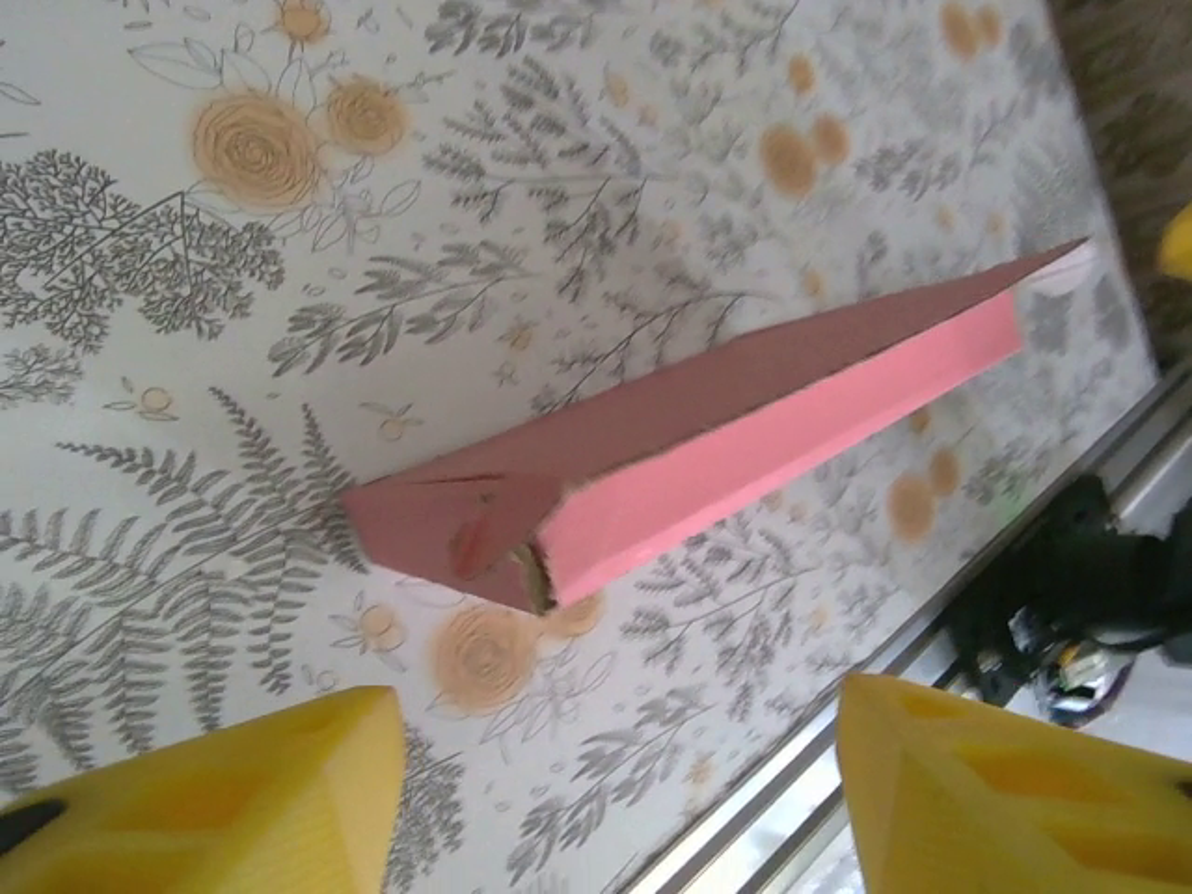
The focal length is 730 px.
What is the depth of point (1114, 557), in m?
0.410
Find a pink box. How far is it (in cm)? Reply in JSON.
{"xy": [846, 371], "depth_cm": 18.0}
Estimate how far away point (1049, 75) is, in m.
0.547
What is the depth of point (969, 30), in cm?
49.3
